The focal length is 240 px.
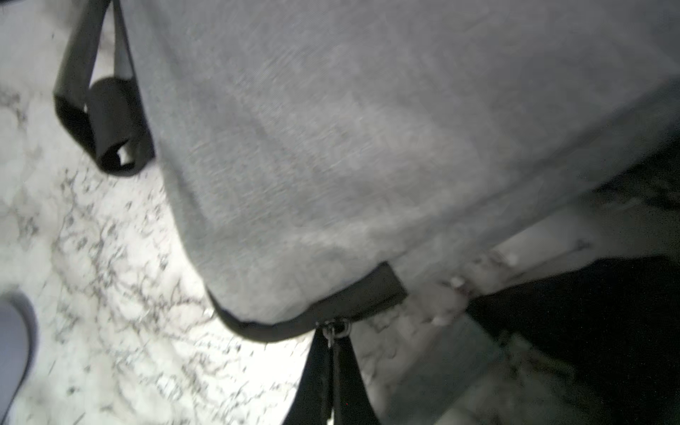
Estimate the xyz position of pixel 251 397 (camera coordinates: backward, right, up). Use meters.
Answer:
(-0.116, -0.040, -0.086)

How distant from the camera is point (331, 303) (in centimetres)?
10.5

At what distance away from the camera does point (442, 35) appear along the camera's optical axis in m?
0.099

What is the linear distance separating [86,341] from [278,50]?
0.190m

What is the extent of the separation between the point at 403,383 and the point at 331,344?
0.046m

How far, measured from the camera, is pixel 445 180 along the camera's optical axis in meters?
0.095

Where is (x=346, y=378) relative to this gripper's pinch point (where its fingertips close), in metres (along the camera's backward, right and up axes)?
(0.028, 0.003, 0.006)

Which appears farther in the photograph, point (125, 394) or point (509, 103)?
point (125, 394)

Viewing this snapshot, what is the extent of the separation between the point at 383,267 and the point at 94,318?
175mm

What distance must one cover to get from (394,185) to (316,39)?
0.070 metres

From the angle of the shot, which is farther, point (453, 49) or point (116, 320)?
point (116, 320)

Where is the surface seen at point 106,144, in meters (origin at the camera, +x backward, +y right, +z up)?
(-0.136, -0.131, 0.035)

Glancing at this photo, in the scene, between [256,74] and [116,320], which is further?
[116,320]

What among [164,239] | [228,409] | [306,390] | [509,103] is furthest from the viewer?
[164,239]

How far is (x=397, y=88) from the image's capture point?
0.322 feet

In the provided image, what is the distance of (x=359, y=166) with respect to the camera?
97mm

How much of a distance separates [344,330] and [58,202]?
0.691 feet

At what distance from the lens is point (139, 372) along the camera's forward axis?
0.433 feet

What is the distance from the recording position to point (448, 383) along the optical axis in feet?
0.324

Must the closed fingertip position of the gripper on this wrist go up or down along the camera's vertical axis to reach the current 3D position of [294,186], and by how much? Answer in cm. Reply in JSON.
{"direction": "up", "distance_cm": 6.0}

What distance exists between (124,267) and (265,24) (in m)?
0.151

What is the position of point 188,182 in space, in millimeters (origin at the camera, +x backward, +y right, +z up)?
(-124, -76, 13)

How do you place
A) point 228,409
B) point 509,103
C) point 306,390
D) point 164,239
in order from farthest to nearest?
1. point 164,239
2. point 228,409
3. point 509,103
4. point 306,390

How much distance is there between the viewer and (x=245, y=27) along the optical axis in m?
0.115

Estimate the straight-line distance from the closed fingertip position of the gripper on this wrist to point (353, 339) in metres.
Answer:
0.018

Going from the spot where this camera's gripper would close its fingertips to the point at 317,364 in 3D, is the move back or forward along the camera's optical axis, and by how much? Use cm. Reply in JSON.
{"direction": "back", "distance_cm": 2.2}

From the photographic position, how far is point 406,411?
101 millimetres
